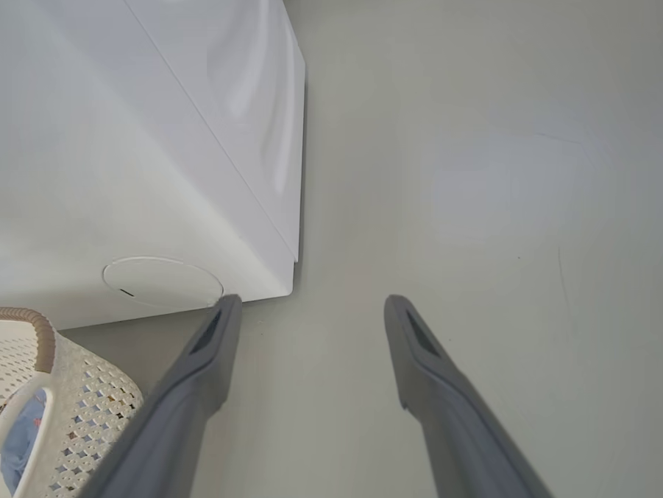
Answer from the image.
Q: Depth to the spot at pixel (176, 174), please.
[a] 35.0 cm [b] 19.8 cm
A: b
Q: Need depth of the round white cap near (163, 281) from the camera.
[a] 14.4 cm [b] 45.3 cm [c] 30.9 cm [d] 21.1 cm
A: c
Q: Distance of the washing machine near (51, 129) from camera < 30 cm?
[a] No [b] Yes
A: b
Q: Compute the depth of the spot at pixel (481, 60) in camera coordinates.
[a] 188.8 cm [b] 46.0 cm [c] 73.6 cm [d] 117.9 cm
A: b
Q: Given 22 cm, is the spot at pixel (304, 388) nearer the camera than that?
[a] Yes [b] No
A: b
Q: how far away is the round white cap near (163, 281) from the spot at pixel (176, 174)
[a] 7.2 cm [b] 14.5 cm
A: b
